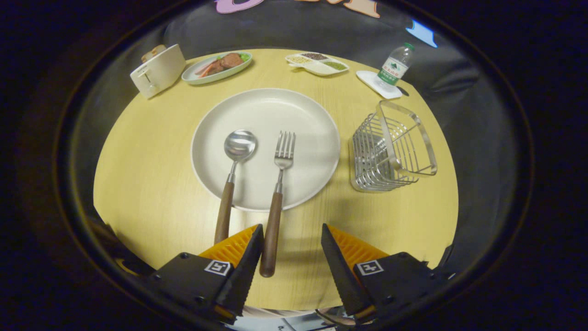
Tell me how far into the scene the spot at (x=229, y=269) sits, measured from the camera. Use mm.
=> 62
Tell me how far into the scene the spot at (x=343, y=66) sits, measured from the camera. Use mm.
=> 355
Tell me how far into the scene the spot at (x=253, y=102) sits, measured from the camera. Use mm.
=> 240
Tell me how far into the scene the spot at (x=177, y=219) sits, measured from the camera. Use mm.
=> 170
Tell me how far into the scene the spot at (x=197, y=189) sits, measured from the camera. Use mm.
=> 191
